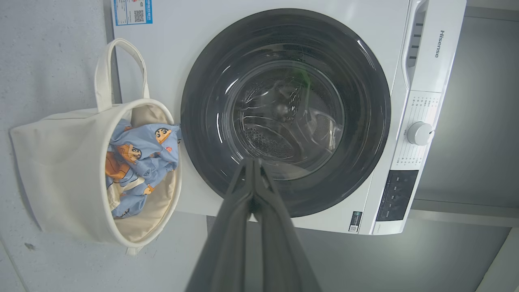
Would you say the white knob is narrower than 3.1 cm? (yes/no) no
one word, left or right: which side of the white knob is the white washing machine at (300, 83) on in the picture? left
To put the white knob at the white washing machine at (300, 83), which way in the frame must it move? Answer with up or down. up
